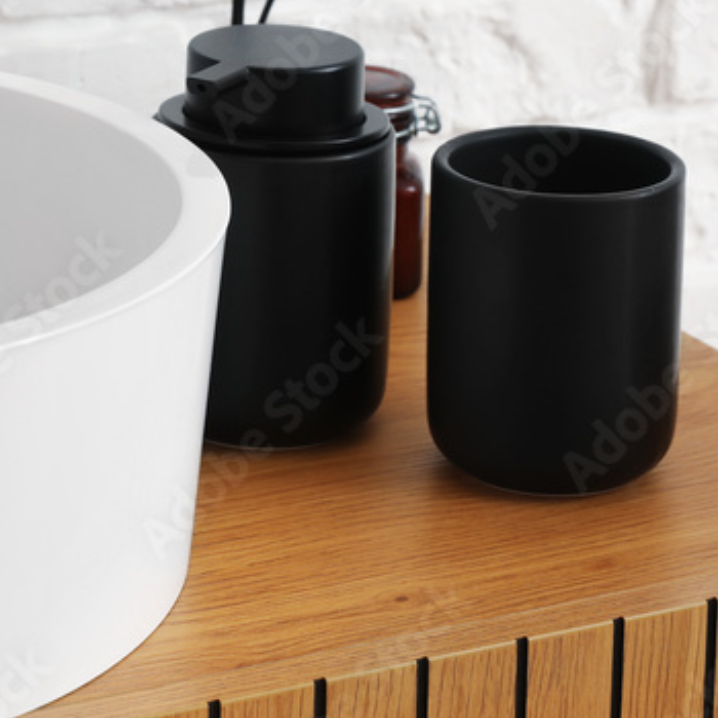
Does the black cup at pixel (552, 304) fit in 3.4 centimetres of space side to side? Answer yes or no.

no

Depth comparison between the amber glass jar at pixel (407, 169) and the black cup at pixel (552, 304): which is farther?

the amber glass jar

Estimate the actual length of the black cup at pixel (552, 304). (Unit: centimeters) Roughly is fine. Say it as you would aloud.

twelve centimetres

